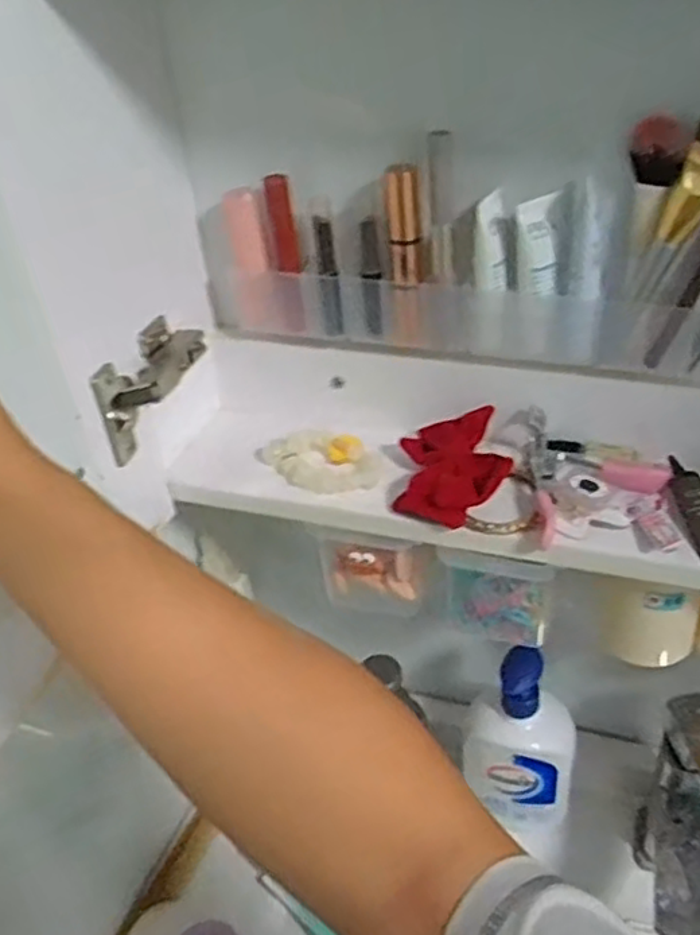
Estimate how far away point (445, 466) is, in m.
0.49
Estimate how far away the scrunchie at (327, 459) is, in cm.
53.8
